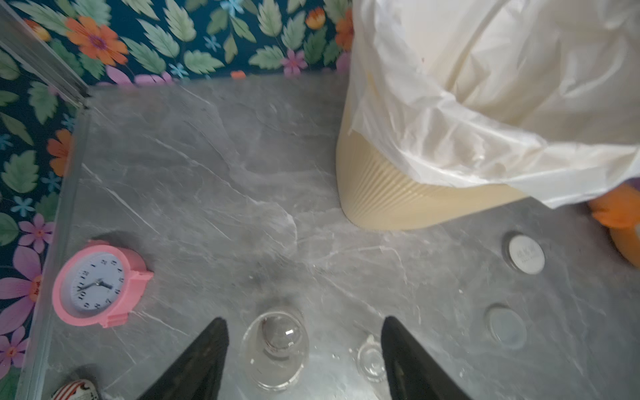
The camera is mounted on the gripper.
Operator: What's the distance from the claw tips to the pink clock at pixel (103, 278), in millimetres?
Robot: The pink clock at pixel (103, 278) is 395 millimetres away.
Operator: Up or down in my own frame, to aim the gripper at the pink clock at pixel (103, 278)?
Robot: For pointing at the pink clock at pixel (103, 278), the required vertical shift in the tool frame is down.
